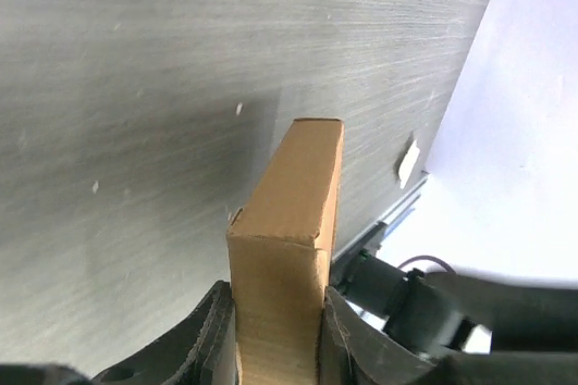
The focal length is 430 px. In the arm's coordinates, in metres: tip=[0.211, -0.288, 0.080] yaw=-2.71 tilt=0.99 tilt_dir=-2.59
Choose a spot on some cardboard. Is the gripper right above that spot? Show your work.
Cardboard: pixel (280, 237)
Where the gripper would land: (137, 215)
Gap right in the picture ≈ -0.009 m, after correcting for the viewing angle (in raw pixels, the point is right of the landing spot)
Gap up in the picture ≈ 0.037 m, after correcting for the viewing angle (in raw pixels, the point is below the landing spot)
Picture right, in the arm's axes = (cos(yaw), sin(yaw)) = (cos(-2.71), sin(-2.71)) = (-0.908, -0.418)
Picture up, in the arm's axes = (-sin(yaw), cos(yaw)) = (0.418, -0.908)
Move = gap right × picture right + gap up × picture up = -0.009 × (-0.908, -0.418) + 0.037 × (0.418, -0.908) = (0.024, -0.030) m
New position = tip + move = (0.211, -0.288) + (0.024, -0.030) = (0.235, -0.318) m
Distance to move = √(0.024² + (-0.030)²) = 0.038 m
Lined up (within 0.02 m)? 0.038 ≥ 0.02, so no
